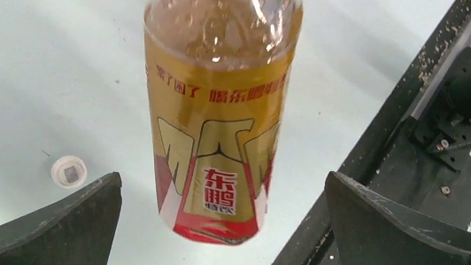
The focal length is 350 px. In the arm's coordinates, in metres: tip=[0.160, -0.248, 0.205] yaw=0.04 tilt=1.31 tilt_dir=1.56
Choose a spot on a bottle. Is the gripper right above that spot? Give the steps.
Bottle: at (221, 28)
Spot straight below the gripper: (217, 192)
Error right in the image ≈ -0.009 m
Error up in the image ≈ 0.038 m
Image right, in the arm's axes = (cos(yaw), sin(yaw)) = (cos(0.04), sin(0.04)) = (0.999, 0.040)
Image up, in the arm's axes = (-sin(yaw), cos(yaw)) = (-0.040, 0.999)
Move = error right × image right + error up × image up = -0.009 × (0.999, 0.040) + 0.038 × (-0.040, 0.999) = (-0.011, 0.038) m
Target = tip + move = (0.160, -0.248) + (-0.011, 0.038) = (0.149, -0.210) m
Length of the move = √((-0.011)² + 0.038²) = 0.040 m
Lined up (within 0.02 m)? 0.040 ≥ 0.02, so no
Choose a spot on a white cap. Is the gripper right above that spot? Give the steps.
White cap: at (68, 170)
Spot straight below the gripper: (217, 192)
Error right in the image ≈ -0.117 m
Error up in the image ≈ 0.067 m
Image right, in the arm's axes = (cos(yaw), sin(yaw)) = (cos(0.04), sin(0.04)) = (0.999, 0.040)
Image up, in the arm's axes = (-sin(yaw), cos(yaw)) = (-0.040, 0.999)
Move = error right × image right + error up × image up = -0.117 × (0.999, 0.040) + 0.067 × (-0.040, 0.999) = (-0.120, 0.062) m
Target = tip + move = (0.160, -0.248) + (-0.120, 0.062) = (0.040, -0.186) m
Length of the move = √((-0.120)² + 0.062²) = 0.135 m
Lined up (within 0.02 m)? 0.135 ≥ 0.02, so no
